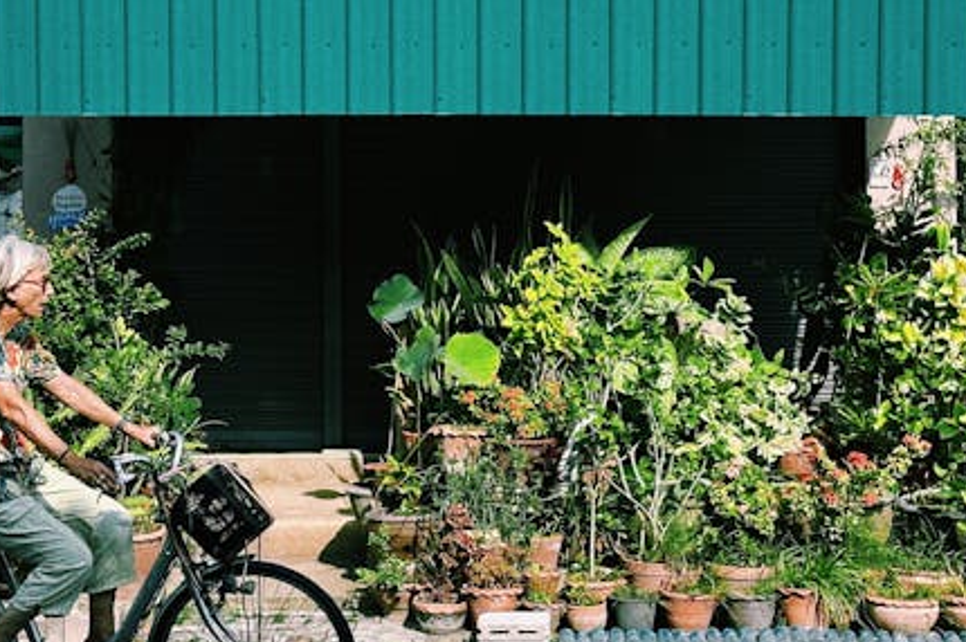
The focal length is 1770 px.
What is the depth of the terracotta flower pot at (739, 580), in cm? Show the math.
Opposite edges: (712, 570), (774, 572)
True size ~ 28.9 cm
Size in pixels = sqrt((774 - 712)**2 + (572 - 570)**2) = 62 px
Depth = focal length * true size / size in pixels = 1770 * 28.9 / 62 = 825.0 cm
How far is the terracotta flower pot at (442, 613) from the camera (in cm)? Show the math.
Opposite edges: (410, 613), (466, 619)
True size ~ 25.5 cm
Size in pixels = sqrt((466 - 410)**2 + (619 - 613)**2) = 56 px
Depth = focal length * true size / size in pixels = 1770 * 25.5 / 56 = 806.0 cm
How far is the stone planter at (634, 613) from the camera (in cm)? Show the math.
Opposite edges: (611, 613), (657, 613)
True size ~ 20.9 cm
Size in pixels = 657 - 611 = 46 px
Depth = focal length * true size / size in pixels = 1770 * 20.9 / 46 = 804.2 cm
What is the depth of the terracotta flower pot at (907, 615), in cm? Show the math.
Opposite edges: (865, 613), (939, 617)
True size ~ 33.5 cm
Size in pixels = sqrt((939 - 865)**2 + (617 - 613)**2) = 74 px
Depth = focal length * true size / size in pixels = 1770 * 33.5 / 74 = 801.3 cm
